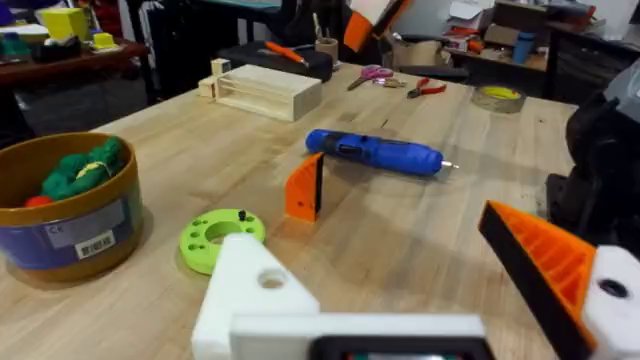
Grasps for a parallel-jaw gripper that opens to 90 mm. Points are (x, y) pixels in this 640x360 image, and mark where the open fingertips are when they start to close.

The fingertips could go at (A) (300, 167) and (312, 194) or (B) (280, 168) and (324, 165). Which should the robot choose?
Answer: A

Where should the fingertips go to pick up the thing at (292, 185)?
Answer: [[277, 181], [336, 176]]

